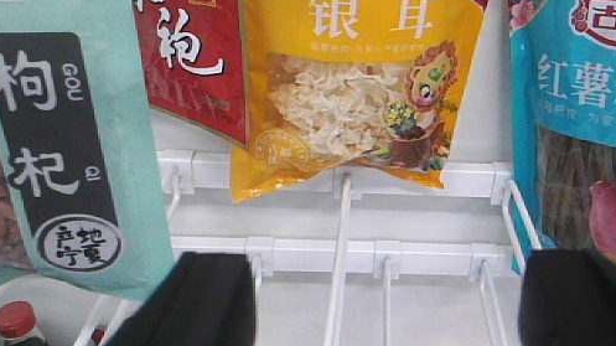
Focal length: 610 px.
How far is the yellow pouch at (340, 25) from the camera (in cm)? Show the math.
Real span: about 16.9 cm
Endpoints: (245, 18), (476, 36)
Span in pixels = sqrt((476 - 245)^2 + (36 - 18)^2) = 232 px
Distance from the camera = focal length * real span / span in pixels = 610 * 16.9 / 232 = 44.4 cm
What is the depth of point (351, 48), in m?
0.42
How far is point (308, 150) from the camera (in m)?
0.46
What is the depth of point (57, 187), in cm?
22.9
